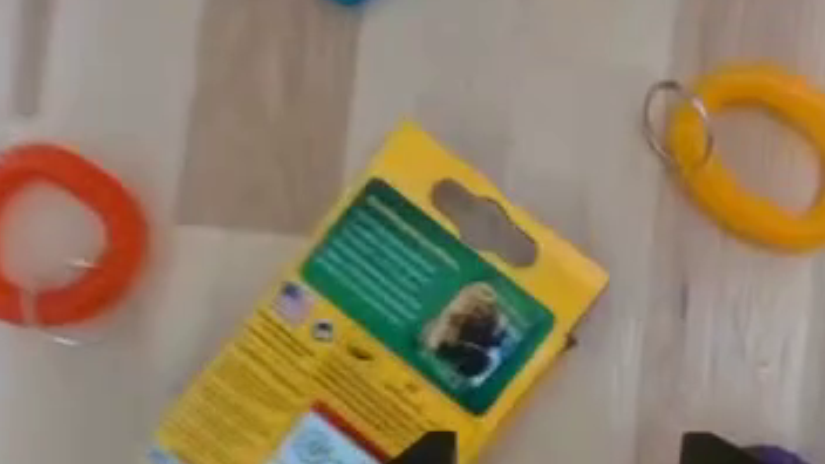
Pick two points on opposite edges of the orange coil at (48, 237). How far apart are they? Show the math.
True span ≈ 5.1 cm
Edge pixels: (48, 144), (48, 324)
Span in the image = 324 − 144 = 180 px
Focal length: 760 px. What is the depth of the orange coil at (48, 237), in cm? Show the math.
Depth = focal length × true span / span in the image = 760 × 5.1 / 180 = 21.5 cm
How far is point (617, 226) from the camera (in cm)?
20.9
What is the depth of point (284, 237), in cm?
21.2
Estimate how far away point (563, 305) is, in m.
0.196
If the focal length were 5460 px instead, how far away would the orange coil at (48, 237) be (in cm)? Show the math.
Depth = focal length × true span / span in the image = 5460 × 5.1 / 180 = 154.7 cm
